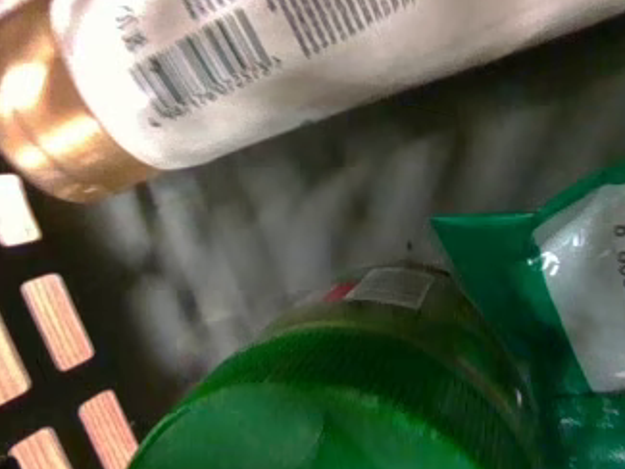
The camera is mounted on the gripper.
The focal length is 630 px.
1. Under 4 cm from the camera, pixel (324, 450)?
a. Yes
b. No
b.
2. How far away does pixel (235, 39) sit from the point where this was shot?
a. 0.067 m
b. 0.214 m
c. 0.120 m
c.
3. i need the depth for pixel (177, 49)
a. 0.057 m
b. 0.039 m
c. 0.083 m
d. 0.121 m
d.
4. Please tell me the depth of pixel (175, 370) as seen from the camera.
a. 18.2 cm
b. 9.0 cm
a.
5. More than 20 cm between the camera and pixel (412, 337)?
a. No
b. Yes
a.
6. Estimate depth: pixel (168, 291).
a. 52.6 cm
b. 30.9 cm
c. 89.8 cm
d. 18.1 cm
d.
